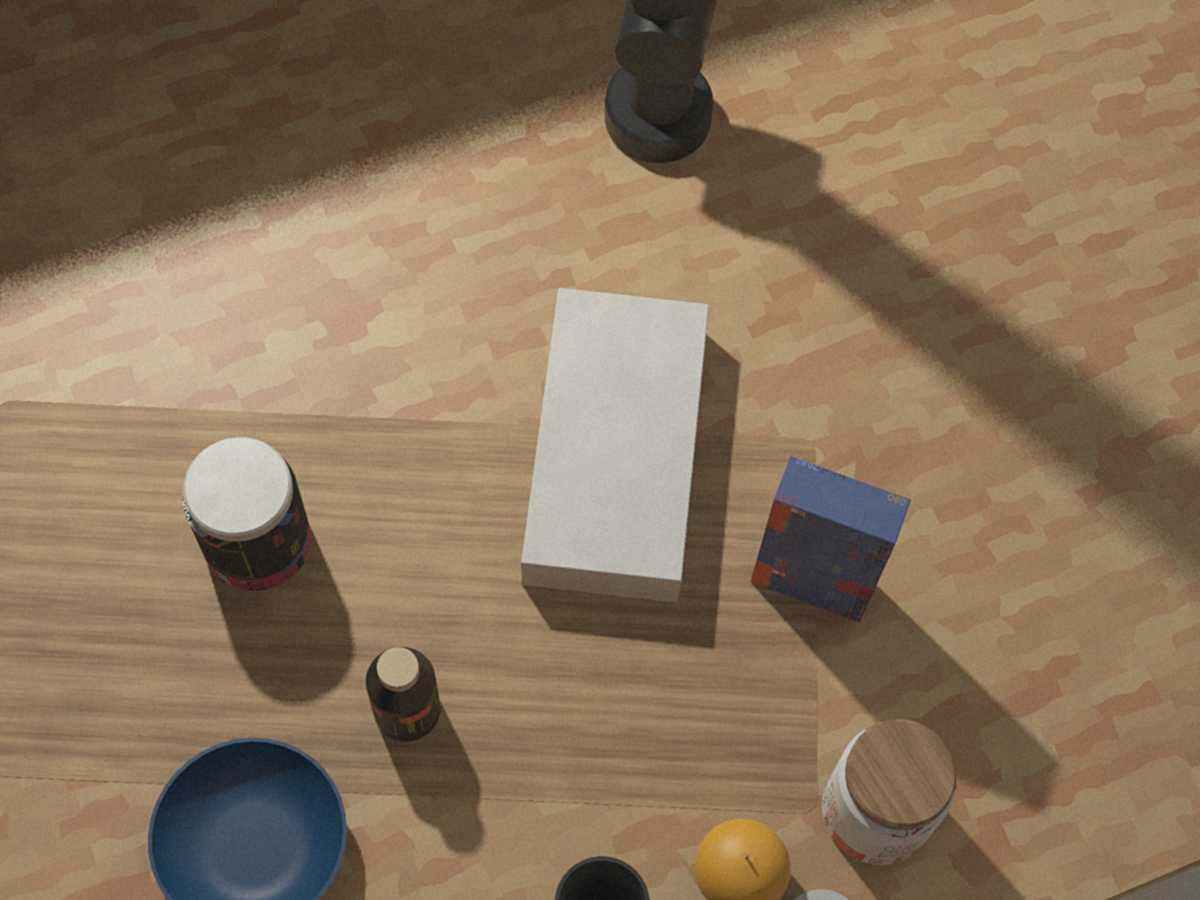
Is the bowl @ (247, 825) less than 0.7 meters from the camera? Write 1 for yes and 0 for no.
0

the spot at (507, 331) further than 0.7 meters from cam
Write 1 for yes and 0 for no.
1

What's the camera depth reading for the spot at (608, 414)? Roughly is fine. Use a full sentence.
The distance from the camera to the spot at (608, 414) comes out to 1.6 meters.

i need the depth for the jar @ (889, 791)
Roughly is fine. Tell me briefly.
The jar @ (889, 791) sits 1.4 meters from the camera.

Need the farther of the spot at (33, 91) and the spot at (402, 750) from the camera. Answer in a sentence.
Of the spot at (33, 91) and the spot at (402, 750), the one with the larger depth is the spot at (33, 91).

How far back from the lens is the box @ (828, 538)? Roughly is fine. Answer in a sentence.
The box @ (828, 538) has a depth from the camera of 1.5 meters.

